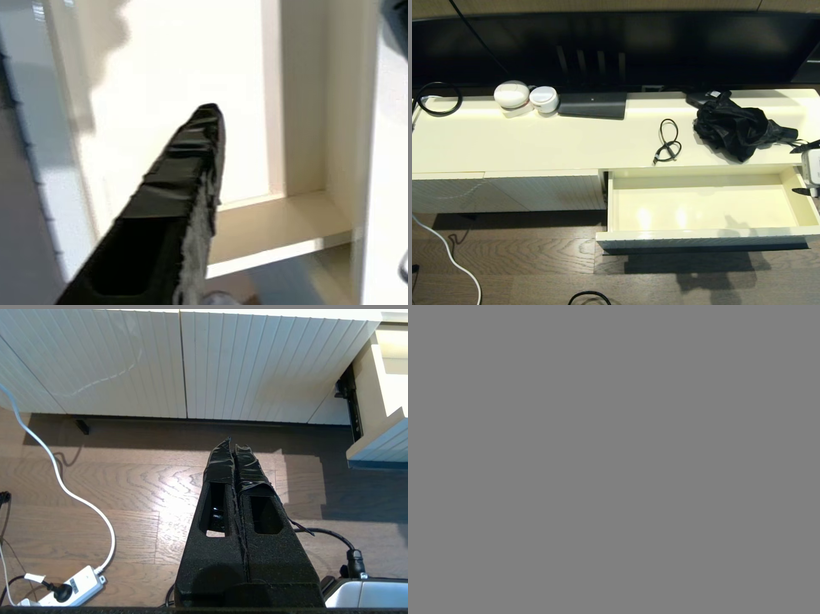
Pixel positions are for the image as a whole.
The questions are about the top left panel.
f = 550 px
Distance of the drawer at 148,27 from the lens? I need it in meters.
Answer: 0.38 meters
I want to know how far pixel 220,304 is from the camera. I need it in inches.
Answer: 34 inches
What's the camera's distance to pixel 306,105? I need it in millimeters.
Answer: 432 millimeters
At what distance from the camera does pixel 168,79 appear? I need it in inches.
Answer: 16 inches
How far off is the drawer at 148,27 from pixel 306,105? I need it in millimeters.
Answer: 138 millimeters
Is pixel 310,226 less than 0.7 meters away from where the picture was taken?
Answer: yes
